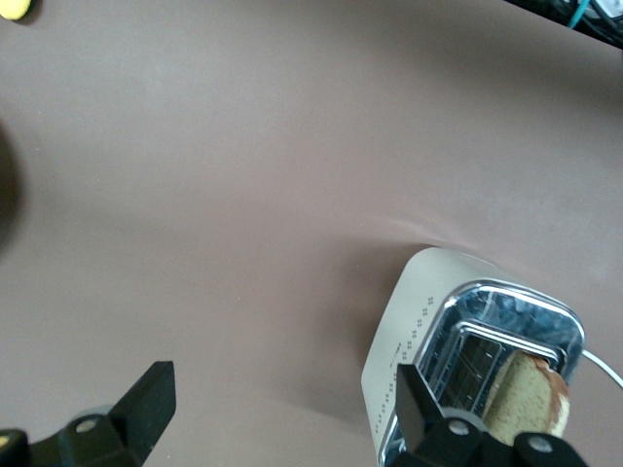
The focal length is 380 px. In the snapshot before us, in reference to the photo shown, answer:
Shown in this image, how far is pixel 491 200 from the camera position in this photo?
0.517 m

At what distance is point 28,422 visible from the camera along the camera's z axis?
576 millimetres

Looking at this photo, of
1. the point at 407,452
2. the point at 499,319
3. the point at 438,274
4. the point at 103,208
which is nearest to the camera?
the point at 407,452

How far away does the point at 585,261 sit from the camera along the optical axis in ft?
1.746

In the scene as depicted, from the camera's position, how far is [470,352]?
15.56 inches

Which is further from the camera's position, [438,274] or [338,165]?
[338,165]

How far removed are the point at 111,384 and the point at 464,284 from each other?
52.6 cm

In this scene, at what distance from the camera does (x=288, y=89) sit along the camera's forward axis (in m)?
0.491

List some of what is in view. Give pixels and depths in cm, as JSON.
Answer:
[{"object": "toaster", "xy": [429, 322], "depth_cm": 37.2}, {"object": "bread", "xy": [529, 399], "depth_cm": 35.0}]

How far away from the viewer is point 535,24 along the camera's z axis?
477 mm

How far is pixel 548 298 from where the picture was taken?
360 millimetres

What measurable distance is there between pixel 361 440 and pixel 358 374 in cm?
11.3

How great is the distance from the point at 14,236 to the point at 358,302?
1.624ft

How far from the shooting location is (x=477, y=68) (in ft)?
1.596

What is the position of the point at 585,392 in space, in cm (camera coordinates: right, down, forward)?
(41.3, 24.0, 56.8)

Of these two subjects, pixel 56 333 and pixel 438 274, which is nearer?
pixel 438 274

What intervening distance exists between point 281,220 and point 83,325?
333mm

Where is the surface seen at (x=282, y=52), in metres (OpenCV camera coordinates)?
(-0.040, -0.236, 0.483)
